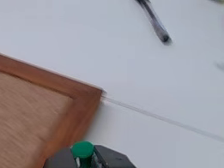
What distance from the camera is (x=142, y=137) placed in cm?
23.2

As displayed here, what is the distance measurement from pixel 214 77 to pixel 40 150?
0.640 ft

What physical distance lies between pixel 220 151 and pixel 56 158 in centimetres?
18.2

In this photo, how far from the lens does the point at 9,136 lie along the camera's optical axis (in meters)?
0.184

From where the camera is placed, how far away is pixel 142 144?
0.227 metres

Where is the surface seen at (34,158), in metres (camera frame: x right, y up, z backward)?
(-0.042, -0.041, -0.176)

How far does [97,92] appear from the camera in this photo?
234 millimetres

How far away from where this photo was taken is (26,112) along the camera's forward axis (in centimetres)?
20.3

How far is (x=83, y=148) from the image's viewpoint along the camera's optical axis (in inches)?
3.83

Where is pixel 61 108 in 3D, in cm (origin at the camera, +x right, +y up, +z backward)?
(-3.2, -1.6, -21.4)

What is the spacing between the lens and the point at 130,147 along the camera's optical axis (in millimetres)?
221

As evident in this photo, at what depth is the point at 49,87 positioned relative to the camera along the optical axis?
22.7cm

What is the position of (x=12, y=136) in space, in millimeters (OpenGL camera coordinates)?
(-57, -30, -184)

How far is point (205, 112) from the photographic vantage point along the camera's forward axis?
0.276 metres
